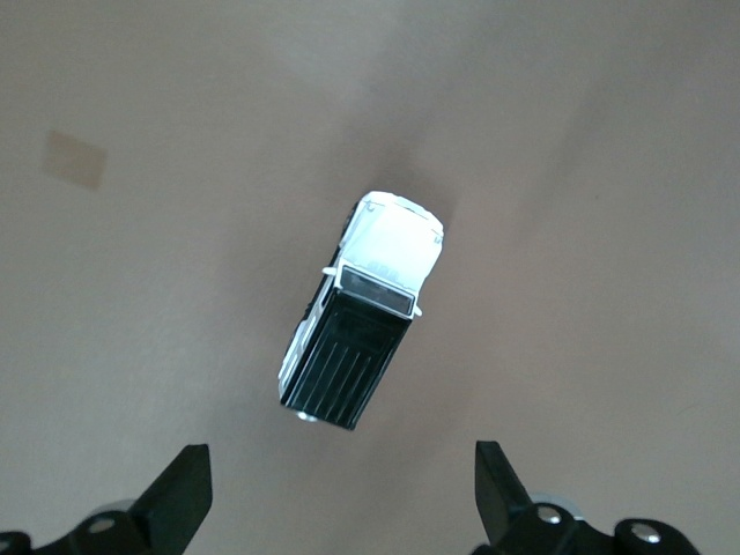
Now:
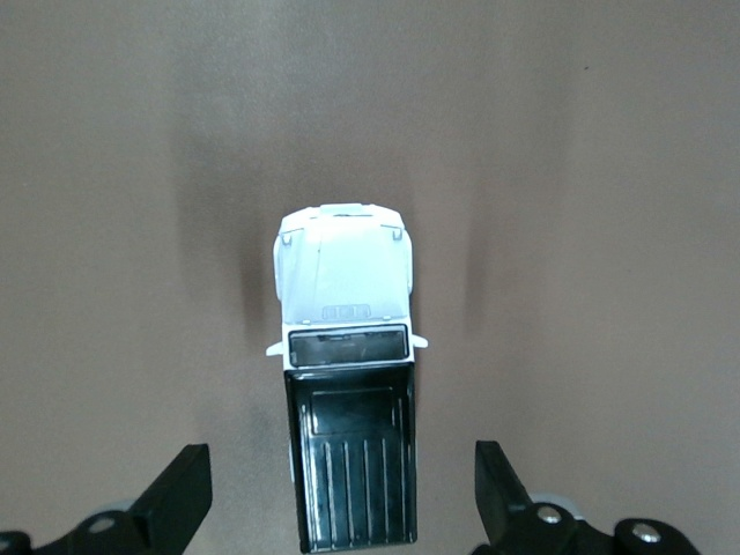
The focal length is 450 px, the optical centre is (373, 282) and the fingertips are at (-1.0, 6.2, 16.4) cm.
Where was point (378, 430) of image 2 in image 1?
[370, 350]
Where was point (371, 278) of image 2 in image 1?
[411, 258]
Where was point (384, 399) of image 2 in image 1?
[383, 333]
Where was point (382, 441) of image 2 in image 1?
[369, 357]
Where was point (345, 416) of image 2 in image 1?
[355, 331]
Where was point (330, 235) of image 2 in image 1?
[398, 218]
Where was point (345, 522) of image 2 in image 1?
[317, 397]
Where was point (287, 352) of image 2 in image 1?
[339, 276]
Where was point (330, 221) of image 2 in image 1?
[401, 210]
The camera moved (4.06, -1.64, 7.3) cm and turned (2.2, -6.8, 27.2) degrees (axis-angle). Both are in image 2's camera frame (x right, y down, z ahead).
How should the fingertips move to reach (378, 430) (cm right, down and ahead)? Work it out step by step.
Same point in image 1: (370, 350)
Lens distortion: small
With the camera's turn undone = (370, 350) rotated by (-2.2, 6.8, -27.2) degrees = (458, 349)
Shift in y = 349 − 430 = -81 px
Pixels from centre = 349 − 282 = 67 px
Depth = (focal length × move down − pixels from centre × move ahead) / shift = (450 × (-1.64) − 67 × 7.3) / (-81) = (-738 − 489.1) / (-81) = -1227.1 / (-81) = 15.1 cm
Right of the camera = (x − centre x) × depth / focal length = (378 − 373) × 15.1 / 450 = 0.2 cm
Down from the camera = (y − centre y) × depth / focal length = (430 − 282) × 15.1 / 450 = 5.0 cm
Offset = (right, down, depth) − fingertips = (0.2, 5.0, 15.1) − (-1.0, 6.2, 16.4) = (1.2, -1.2, -1.3) cm
Between the fingers? maybe
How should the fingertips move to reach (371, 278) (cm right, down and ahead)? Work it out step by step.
Same point in image 1: (411, 258)
Lens distortion: small
With the camera's turn undone = (411, 258) rotated by (-2.2, 6.8, -27.2) degrees = (452, 247)
Shift in x = 452 − 371 = 81 px
Pixels from centre = 452 − 373 = 79 px
Depth = (focal length × move right − pixels from centre × move ahead) / shift = (450 × 4.06 − 79 × 7.3) / 81 = (1827 − 576.7) / 81 = 1250.3 / 81 = 15.4 cm
Right of the camera = (x − centre x) × depth / focal length = (371 − 373) × 15.4 / 450 = -0.1 cm
Down from the camera = (y − centre y) × depth / focal length = (278 − 282) × 15.4 / 450 = -0.1 cm
Offset = (right, down, depth) − fingertips = (-0.1, -0.1, 15.4) − (-1.0, 6.2, 16.4) = (0.9, -6.3, -1.0) cm
Between the fingers? no
